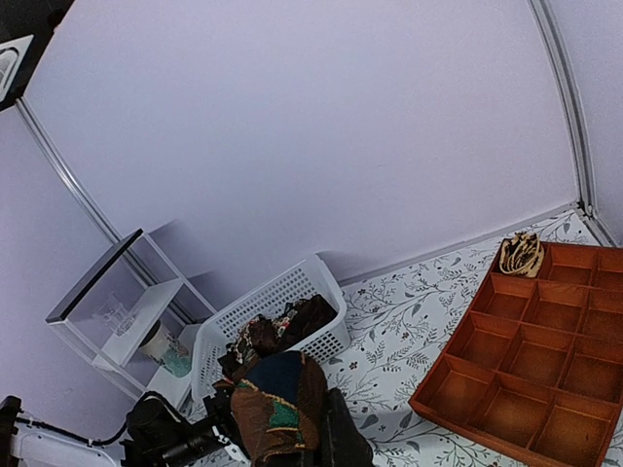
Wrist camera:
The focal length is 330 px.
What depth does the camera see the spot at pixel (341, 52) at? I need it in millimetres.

521

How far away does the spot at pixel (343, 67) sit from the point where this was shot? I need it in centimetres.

53.6

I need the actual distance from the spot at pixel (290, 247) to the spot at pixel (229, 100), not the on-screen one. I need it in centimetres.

36.6

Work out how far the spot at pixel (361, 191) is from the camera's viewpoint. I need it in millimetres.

670

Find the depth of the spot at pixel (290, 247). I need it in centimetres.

79.2

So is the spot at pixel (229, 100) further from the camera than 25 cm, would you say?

Yes.

